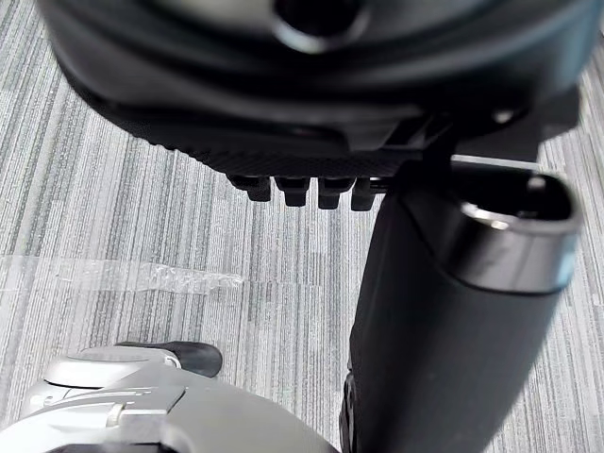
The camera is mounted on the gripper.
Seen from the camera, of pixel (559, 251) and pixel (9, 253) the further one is pixel (9, 253).
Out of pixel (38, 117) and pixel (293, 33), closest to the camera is pixel (293, 33).
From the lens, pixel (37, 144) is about 55 cm away.
